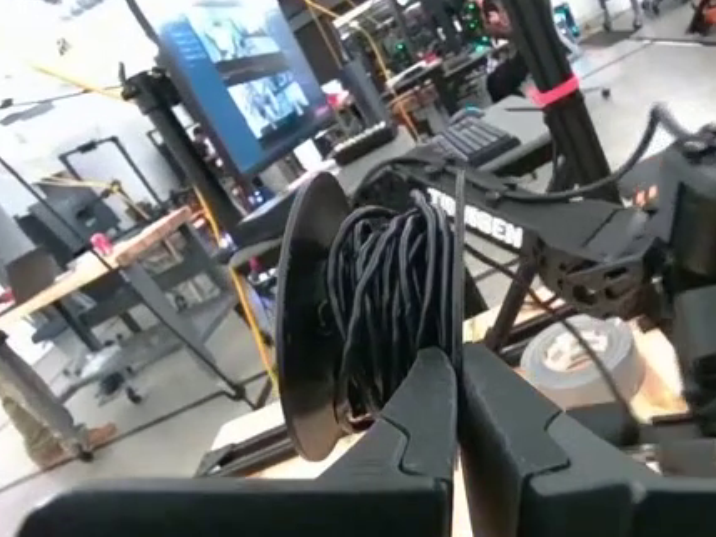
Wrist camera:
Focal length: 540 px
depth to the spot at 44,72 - 15.7 feet
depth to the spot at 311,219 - 0.4 feet
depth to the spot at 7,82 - 15.8 feet
